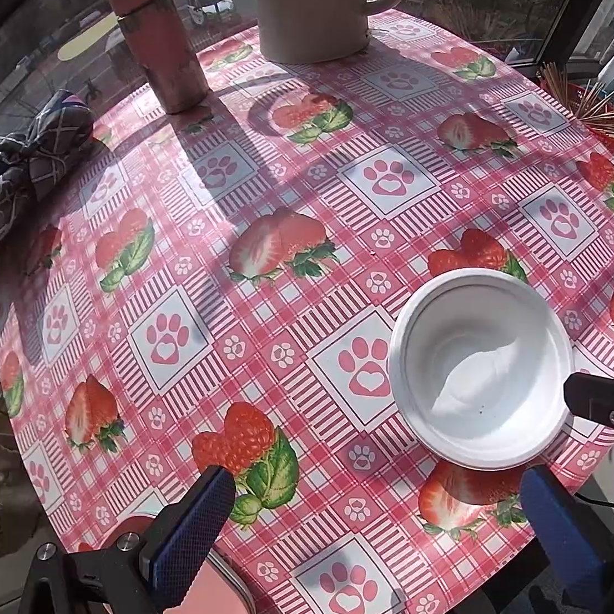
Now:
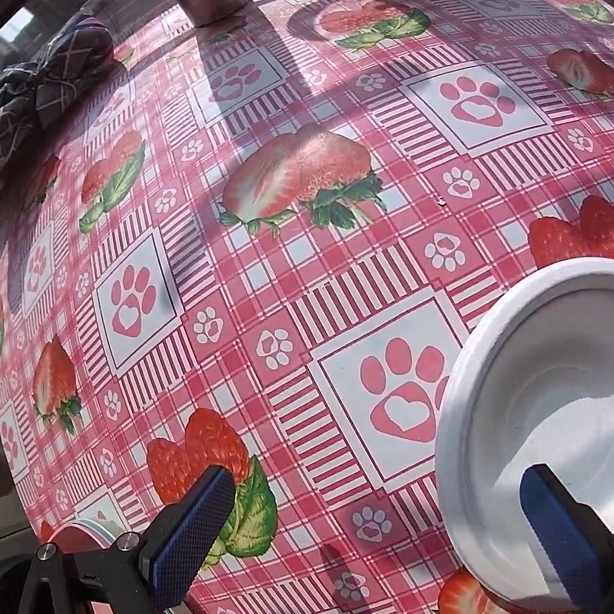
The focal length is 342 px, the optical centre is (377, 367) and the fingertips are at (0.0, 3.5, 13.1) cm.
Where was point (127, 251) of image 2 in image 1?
[157, 303]
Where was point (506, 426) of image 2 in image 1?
[432, 376]
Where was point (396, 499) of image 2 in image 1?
[374, 436]
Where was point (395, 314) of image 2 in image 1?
[354, 323]
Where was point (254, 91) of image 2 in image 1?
[235, 180]
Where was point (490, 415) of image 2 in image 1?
[418, 368]
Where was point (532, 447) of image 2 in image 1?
[450, 386]
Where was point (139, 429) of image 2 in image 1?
[184, 430]
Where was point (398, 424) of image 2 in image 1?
[367, 388]
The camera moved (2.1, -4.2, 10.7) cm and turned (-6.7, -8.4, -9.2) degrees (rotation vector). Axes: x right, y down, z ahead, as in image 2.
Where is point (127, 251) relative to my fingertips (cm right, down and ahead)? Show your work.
Match in image 1: (157, 303)
Lens distortion: too large to triangulate
Depth ≈ 18.2 cm
Right of the camera ≈ -17.5 cm
Down from the camera ≈ -8.2 cm
From the fingertips = (right, down, depth) - fingertips = (-17.5, -8.2, 18.2) - (0.0, 3.5, 13.1) = (-17.5, -11.7, 5.1) cm
Would the fingertips close on that exact spot? no
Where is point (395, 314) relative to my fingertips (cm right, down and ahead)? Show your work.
Match in image 1: (354, 323)
Lens distortion: small
With the camera's turn undone = (354, 323) rotated by (6.7, 8.4, 9.2) degrees = (415, 282)
Shift in y = 282 - 314 = -32 px
Pixels from centre = 282 - 367 = -85 px
Depth = (focal length * move down - pixels from centre * move ahead) / shift = (342 * (-4.2) - (-85) * 10.7) / (-32) = (-1436.4 - (-909.5)) / (-32) = -526.9 / (-32) = 16.5 cm
Right of the camera = (x - centre x) * depth / focal length = (395 - 377) * 16.5 / 342 = 0.9 cm
Down from the camera = (y - centre y) * depth / focal length = (314 - 367) * 16.5 / 342 = -2.6 cm
From the fingertips = (right, down, depth) - fingertips = (0.9, -2.6, 16.5) - (0.0, 3.5, 13.1) = (0.9, -6.1, 3.4) cm
Would the fingertips close on that exact spot? no
